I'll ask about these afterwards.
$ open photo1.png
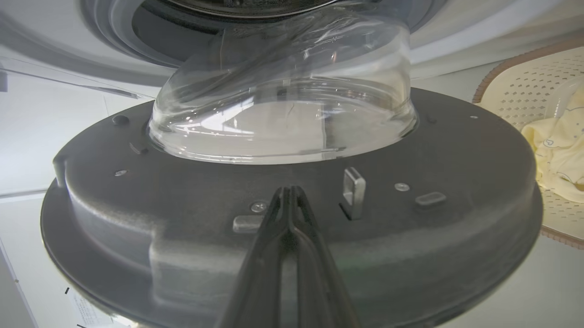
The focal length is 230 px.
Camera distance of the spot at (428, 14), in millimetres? ~246 millimetres
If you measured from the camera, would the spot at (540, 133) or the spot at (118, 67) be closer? The spot at (118, 67)
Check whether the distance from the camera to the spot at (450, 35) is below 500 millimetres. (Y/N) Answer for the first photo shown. Y
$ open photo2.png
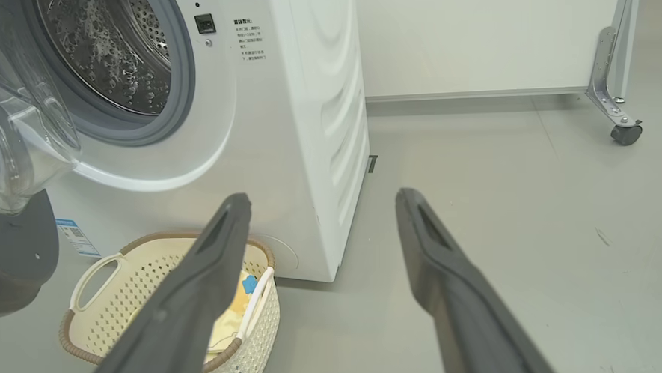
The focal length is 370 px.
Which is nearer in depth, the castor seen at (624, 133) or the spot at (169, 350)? The spot at (169, 350)
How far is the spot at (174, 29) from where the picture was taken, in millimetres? ~432 millimetres
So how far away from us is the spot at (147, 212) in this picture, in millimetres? ~653 millimetres
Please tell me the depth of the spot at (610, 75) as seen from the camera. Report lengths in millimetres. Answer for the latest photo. ~987 millimetres
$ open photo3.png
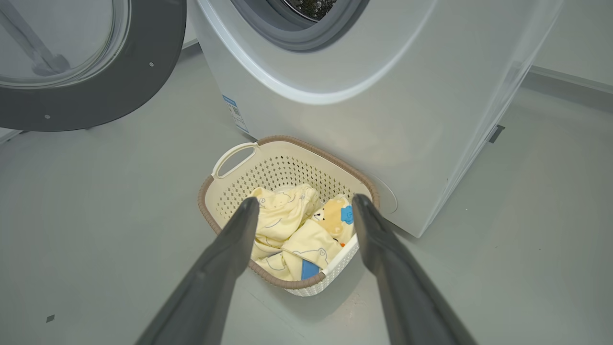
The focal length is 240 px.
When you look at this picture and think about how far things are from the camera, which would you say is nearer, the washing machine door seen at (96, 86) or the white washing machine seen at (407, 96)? The white washing machine
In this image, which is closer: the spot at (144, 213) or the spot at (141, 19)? The spot at (141, 19)
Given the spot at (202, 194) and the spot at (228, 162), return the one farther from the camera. The spot at (228, 162)
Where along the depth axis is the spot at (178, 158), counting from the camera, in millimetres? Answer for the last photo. ~726 millimetres
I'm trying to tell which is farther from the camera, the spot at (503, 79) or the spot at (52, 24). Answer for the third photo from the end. The spot at (503, 79)
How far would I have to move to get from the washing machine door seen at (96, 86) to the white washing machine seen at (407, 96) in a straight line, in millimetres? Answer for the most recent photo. ~510 millimetres
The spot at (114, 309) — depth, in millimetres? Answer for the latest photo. ~452 millimetres
